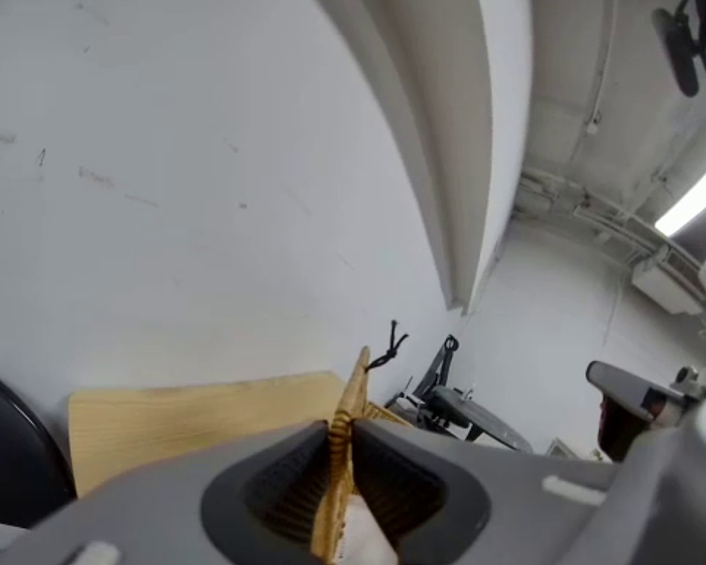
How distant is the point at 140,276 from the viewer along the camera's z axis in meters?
0.176

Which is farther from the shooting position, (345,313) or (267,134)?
(345,313)

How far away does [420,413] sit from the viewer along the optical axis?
1686 millimetres

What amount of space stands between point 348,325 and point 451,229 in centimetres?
71.3

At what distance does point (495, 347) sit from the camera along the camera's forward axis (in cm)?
240.1

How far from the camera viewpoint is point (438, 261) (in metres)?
1.088

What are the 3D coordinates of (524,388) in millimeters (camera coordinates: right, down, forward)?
(2096, 1183, 2131)

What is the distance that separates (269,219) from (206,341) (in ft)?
0.647

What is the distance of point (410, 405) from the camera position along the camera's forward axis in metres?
1.676

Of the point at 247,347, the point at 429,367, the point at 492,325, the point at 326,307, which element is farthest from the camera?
the point at 492,325

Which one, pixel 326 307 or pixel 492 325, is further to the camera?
pixel 492 325

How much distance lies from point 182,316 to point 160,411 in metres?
0.132

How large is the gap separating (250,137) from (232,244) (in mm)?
133

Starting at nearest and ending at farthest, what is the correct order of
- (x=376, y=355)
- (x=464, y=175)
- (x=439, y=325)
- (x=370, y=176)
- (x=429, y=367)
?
(x=370, y=176)
(x=464, y=175)
(x=376, y=355)
(x=439, y=325)
(x=429, y=367)

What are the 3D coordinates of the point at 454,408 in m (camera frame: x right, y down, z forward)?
(0.623, 0.732, 1.138)

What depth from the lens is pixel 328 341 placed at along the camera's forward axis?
54.3 cm

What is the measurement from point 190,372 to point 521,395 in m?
3.177

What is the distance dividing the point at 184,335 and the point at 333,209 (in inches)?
12.19

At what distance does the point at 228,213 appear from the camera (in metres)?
0.240

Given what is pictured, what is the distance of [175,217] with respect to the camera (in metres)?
0.191

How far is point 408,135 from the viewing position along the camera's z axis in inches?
18.84

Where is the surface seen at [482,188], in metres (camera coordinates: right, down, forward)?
(0.402, -0.299, 0.634)

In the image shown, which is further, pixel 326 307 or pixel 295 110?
pixel 326 307
